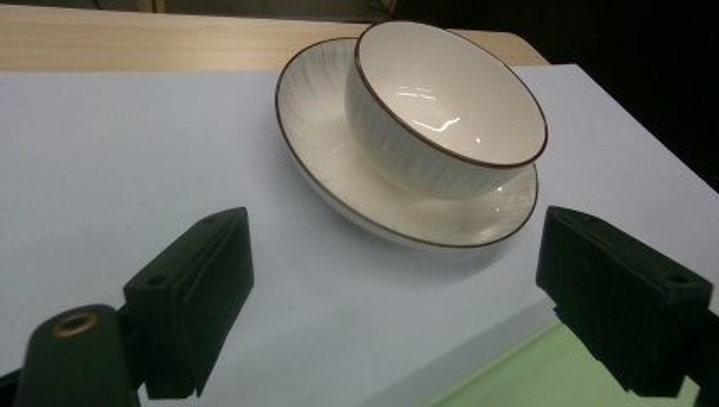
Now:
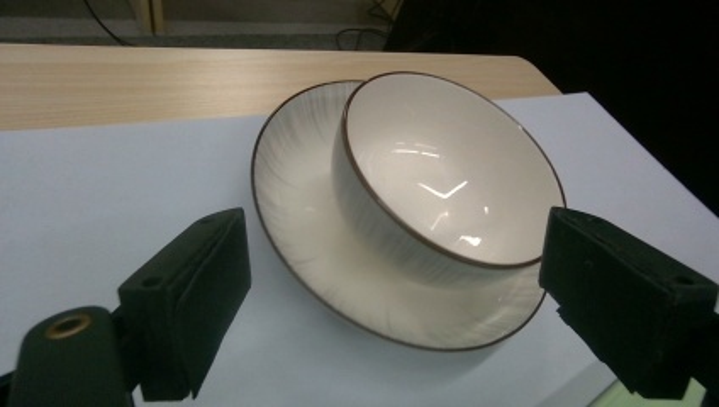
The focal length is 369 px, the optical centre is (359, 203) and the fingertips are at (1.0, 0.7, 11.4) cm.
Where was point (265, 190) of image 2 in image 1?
[288, 124]
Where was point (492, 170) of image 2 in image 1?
[483, 108]
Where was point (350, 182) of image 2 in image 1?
[363, 102]
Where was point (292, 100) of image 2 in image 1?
[306, 51]
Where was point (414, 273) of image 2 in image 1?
[418, 178]
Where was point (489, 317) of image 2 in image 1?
[483, 231]
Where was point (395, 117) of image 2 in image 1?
[398, 61]
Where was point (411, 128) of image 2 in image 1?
[411, 74]
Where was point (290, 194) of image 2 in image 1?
[308, 130]
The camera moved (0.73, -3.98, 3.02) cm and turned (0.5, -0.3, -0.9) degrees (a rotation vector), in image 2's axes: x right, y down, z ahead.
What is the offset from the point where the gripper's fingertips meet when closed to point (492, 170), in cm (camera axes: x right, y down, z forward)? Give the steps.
Match in image 1: (483, 108)
Lens distortion: small
Without the rotation = (483, 108) rotated by (-0.5, 0.3, 0.9) degrees = (486, 113)
Disparity in y = 113 - 170 = -57 px
Pixels from centre = 113 - 203 = -90 px
Depth = (focal length × move down - pixels from centre × move ahead) / disparity = (369 × (-3.98) - (-90) × 3.02) / (-57) = (-1468.62 - (-271.8)) / (-57) = -1196.82 / (-57) = 21.0 cm
Right of the camera = (x - centre x) × depth / focal length = (492 - 359) × 21.0 / 369 = 7.6 cm
Down from the camera = (y - centre y) × depth / focal length = (170 - 203) × 21.0 / 369 = -1.9 cm
From the fingertips = (right, down, depth) - fingertips = (7.6, -1.9, 21.0) - (1.0, 0.7, 11.4) = (6.6, -2.6, 9.6) cm
Between the fingers? no
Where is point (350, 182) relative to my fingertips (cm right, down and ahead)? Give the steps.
Match in image 1: (363, 102)
Lens distortion: small
Without the rotation = (363, 102) rotated by (-0.5, 0.3, 0.9) degrees = (366, 106)
Disparity in y = 106 - 182 = -76 px
Pixels from centre = 106 - 203 = -97 px
Depth = (focal length × move down - pixels from centre × move ahead) / disparity = (369 × (-3.98) - (-97) × 3.02) / (-76) = (-1468.62 - (-292.94)) / (-76) = -1175.68 / (-76) = 15.5 cm
Right of the camera = (x - centre x) × depth / focal length = (350 - 359) × 15.5 / 369 = -0.4 cm
Down from the camera = (y - centre y) × depth / focal length = (182 - 203) × 15.5 / 369 = -0.9 cm
From the fingertips = (right, down, depth) - fingertips = (-0.4, -0.9, 15.5) - (1.0, 0.7, 11.4) = (-1.4, -1.6, 4.1) cm
Between the fingers? no
